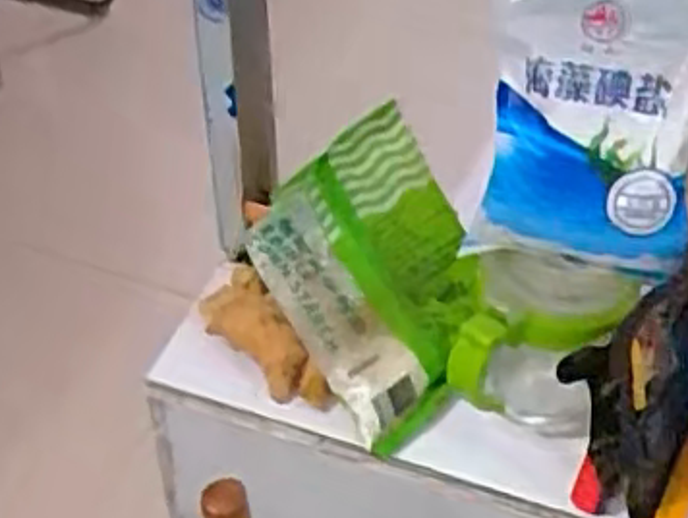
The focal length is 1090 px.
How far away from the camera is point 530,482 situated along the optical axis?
57.5 cm

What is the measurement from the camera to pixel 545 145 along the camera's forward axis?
0.51 metres

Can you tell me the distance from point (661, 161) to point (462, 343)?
126 millimetres

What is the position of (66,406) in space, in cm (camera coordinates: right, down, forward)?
(-60.9, 32.5, 240.6)

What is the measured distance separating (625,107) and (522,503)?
0.21 metres

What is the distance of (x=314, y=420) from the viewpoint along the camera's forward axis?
23.24 inches

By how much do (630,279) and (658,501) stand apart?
120 millimetres

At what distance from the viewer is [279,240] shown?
1.892 ft

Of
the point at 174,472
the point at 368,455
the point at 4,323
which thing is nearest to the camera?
the point at 368,455

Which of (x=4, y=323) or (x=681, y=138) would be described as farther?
(x=4, y=323)

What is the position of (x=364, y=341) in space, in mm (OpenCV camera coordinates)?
(11, 44, 584)

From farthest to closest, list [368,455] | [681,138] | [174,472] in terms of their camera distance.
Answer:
1. [174,472]
2. [368,455]
3. [681,138]

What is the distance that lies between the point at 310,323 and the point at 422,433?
0.275ft

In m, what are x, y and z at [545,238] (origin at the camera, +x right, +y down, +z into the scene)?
(0.099, -0.010, 0.534)

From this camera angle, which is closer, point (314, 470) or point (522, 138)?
point (522, 138)

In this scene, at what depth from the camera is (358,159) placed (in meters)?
0.59

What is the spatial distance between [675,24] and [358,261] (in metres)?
0.21

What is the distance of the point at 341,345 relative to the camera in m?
0.58

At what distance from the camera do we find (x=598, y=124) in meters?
0.49

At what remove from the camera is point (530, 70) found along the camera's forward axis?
501 millimetres

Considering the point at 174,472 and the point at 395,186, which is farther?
the point at 174,472

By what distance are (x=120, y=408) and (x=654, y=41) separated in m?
2.02

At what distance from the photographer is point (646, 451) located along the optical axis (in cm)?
53.5
